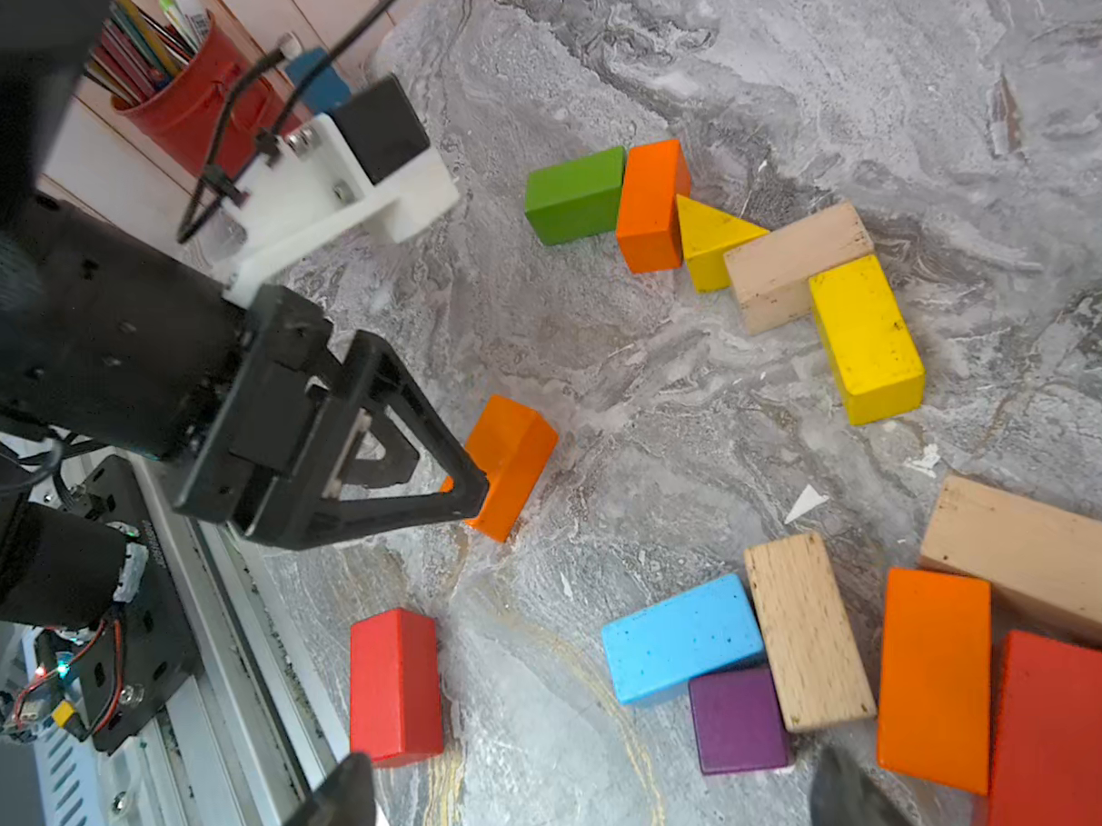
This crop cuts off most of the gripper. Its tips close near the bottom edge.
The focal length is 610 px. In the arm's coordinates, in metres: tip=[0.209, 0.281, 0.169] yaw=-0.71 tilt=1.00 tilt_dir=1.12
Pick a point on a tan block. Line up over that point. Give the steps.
Tan block: pixel (1065, 566)
Where the gripper would land: (756, 787)
Gap right in the picture ~ 0.107 m
Gap up in the picture ~ 0.059 m
Picture right, in the arm's axes = (cos(yaw), sin(yaw)) = (cos(-0.71), sin(-0.71)) = (0.758, -0.652)
Picture up, in the arm's axes = (-sin(yaw), cos(yaw)) = (0.652, 0.758)
Move = gap right * picture right + gap up * picture up = 0.107 * (0.758, -0.652) + 0.059 * (0.652, 0.758) = (0.120, -0.025) m
New position = tip + move = (0.209, 0.281) + (0.120, -0.025) = (0.329, 0.256) m
Length of the move = sqrt(0.120**2 + (-0.025)**2) = 0.123 m
Already lined up (within 0.02 m)? 0.123 >= 0.02, so no
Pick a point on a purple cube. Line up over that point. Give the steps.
Purple cube: pixel (738, 725)
Where the gripper would land: (756, 787)
Gap right in the picture ~ 0.000 m
Gap up in the picture ~ 0.017 m
Picture right, in the arm's axes = (cos(yaw), sin(yaw)) = (cos(-0.71), sin(-0.71)) = (0.758, -0.652)
Picture up, in the arm's axes = (-sin(yaw), cos(yaw)) = (0.652, 0.758)
Move = gap right * picture right + gap up * picture up = 0.000 * (0.758, -0.652) + 0.017 * (0.652, 0.758) = (0.011, 0.013) m
New position = tip + move = (0.209, 0.281) + (0.011, 0.013) = (0.220, 0.294) m
Length of the move = sqrt(0.011**2 + 0.013**2) = 0.017 m
Already lined up (within 0.02 m)? 0.017 < 0.02, so yes
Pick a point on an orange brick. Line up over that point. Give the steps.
Orange brick: pixel (932, 744)
Where the gripper would land: (756, 787)
Gap right in the picture ~ 0.059 m
Gap up in the picture ~ 0.011 m
Picture right, in the arm's axes = (cos(yaw), sin(yaw)) = (cos(-0.71), sin(-0.71)) = (0.758, -0.652)
Picture up, in the arm's axes = (-sin(yaw), cos(yaw)) = (0.652, 0.758)
Move = gap right * picture right + gap up * picture up = 0.059 * (0.758, -0.652) + 0.011 * (0.652, 0.758) = (0.052, -0.030) m
New position = tip + move = (0.209, 0.281) + (0.052, -0.030) = (0.261, 0.251) m
Length of the move = sqrt(0.052**2 + (-0.030)**2) = 0.060 m
Already lined up (within 0.02 m)? 0.060 >= 0.02, so no
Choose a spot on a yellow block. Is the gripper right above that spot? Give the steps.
Yellow block: pixel (878, 365)
Where the gripper would land: (756, 787)
Gap right in the picture ~ 0.067 m
Gap up in the picture ~ 0.138 m
Picture right, in the arm's axes = (cos(yaw), sin(yaw)) = (cos(-0.71), sin(-0.71)) = (0.758, -0.652)
Picture up, in the arm's axes = (-sin(yaw), cos(yaw)) = (0.652, 0.758)
Move = gap right * picture right + gap up * picture up = 0.067 * (0.758, -0.652) + 0.138 * (0.652, 0.758) = (0.141, 0.061) m
New position = tip + move = (0.209, 0.281) + (0.141, 0.061) = (0.350, 0.342) m
Length of the move = sqrt(0.141**2 + 0.061**2) = 0.154 m
Lined up (within 0.02 m)? 0.154 >= 0.02, so no
